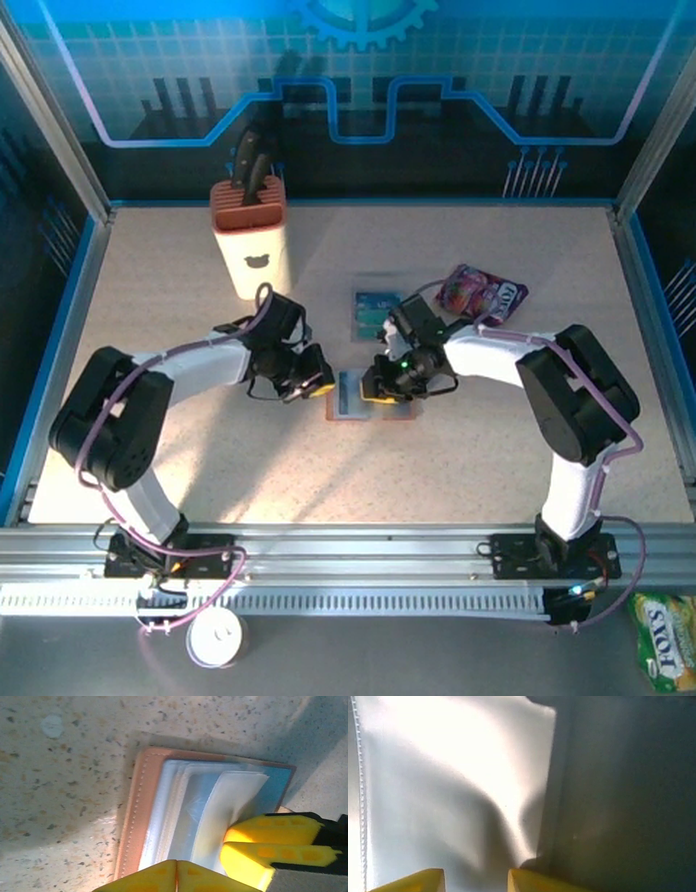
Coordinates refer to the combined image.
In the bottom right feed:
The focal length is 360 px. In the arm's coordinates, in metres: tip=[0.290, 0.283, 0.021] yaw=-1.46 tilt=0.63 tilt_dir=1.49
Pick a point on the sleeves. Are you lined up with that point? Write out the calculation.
Sleeves: pixel (443, 767)
Where the gripper would land if it went straight down: (489, 875)
Gap right in the picture ≈ -0.014 m
Gap up in the picture ≈ 0.029 m
Picture right, in the arm's axes = (cos(yaw), sin(yaw)) = (cos(-1.46), sin(-1.46)) = (0.111, -0.994)
Picture up, in the arm's axes = (-sin(yaw), cos(yaw)) = (0.994, 0.111)
Move = gap right × picture right + gap up × picture up = -0.014 × (0.111, -0.994) + 0.029 × (0.994, 0.111) = (0.027, 0.017) m
New position = tip + move = (0.290, 0.283) + (0.027, 0.017) = (0.317, 0.300) m
Length of the move = √(0.027² + 0.017²) = 0.032 m
Lined up (within 0.02 m)? 0.032 ≥ 0.02, so no
